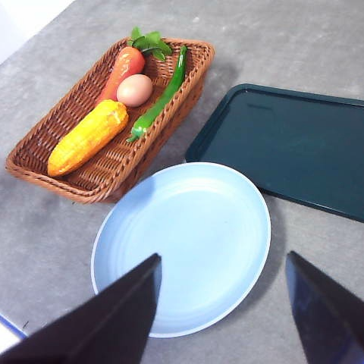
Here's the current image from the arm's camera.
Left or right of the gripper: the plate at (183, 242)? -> Left, judging by the image.
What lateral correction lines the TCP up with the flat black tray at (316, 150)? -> It's 110 mm right.
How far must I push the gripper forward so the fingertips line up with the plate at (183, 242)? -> About 231 mm, forward only.
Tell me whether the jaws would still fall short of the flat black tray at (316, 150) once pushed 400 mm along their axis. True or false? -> false
